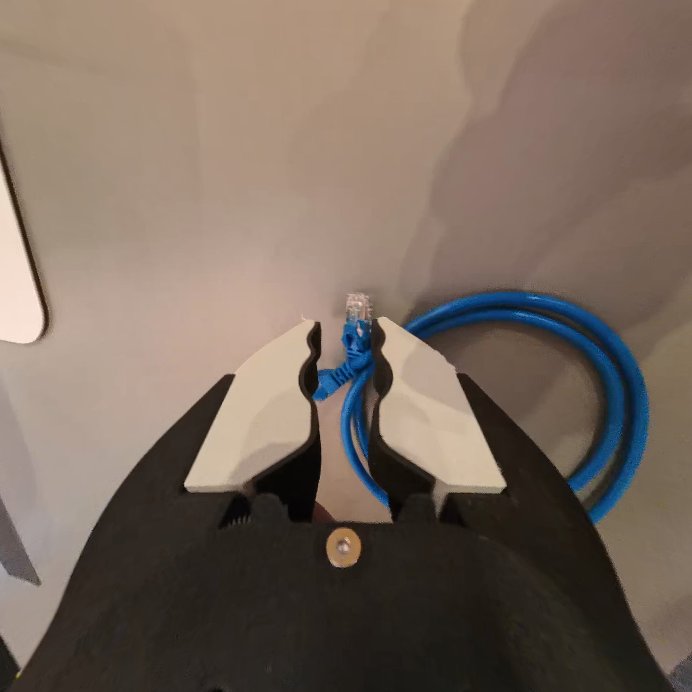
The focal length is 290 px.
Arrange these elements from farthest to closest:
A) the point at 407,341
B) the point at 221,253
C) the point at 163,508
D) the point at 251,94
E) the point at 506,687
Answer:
the point at 221,253 > the point at 251,94 > the point at 407,341 > the point at 163,508 > the point at 506,687

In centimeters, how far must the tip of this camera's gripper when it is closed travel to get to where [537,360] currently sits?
9.6

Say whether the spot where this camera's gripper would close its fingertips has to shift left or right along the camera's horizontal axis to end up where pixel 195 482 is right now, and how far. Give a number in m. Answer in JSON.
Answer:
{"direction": "left", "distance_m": 0.033}

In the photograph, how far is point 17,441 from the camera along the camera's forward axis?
25.1 cm

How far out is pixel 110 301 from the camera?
18.1cm

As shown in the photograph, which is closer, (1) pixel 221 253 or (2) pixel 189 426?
(2) pixel 189 426

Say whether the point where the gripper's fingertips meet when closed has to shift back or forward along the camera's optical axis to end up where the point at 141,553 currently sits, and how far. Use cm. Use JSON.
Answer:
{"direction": "back", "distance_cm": 9.1}

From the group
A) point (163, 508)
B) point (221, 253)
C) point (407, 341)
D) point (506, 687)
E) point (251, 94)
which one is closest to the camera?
point (506, 687)

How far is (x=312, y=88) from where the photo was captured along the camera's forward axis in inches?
4.85

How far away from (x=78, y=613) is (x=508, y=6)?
0.20m

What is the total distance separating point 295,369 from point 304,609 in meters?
0.06

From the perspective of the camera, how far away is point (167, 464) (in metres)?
0.07

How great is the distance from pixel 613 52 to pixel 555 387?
132 millimetres

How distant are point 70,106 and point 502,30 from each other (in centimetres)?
19.8

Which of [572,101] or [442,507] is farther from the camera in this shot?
[572,101]

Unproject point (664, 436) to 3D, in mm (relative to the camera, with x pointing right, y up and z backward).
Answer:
(158, -45, -144)

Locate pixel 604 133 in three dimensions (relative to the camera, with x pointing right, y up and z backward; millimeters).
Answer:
(98, 80, -110)

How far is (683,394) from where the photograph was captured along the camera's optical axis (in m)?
0.14

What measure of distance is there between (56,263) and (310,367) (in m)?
0.19

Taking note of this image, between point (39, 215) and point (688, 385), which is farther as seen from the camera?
point (39, 215)

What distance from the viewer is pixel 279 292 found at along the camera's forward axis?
6.20 inches

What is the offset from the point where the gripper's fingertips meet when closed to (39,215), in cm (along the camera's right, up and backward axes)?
(-17.9, 6.6, -2.6)

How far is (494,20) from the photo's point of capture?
105 mm

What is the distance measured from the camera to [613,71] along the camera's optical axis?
104 mm

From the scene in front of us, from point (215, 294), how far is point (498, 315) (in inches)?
5.88

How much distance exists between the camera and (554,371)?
144 mm

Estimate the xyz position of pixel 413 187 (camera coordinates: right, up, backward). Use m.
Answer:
(0.030, 0.070, -0.128)
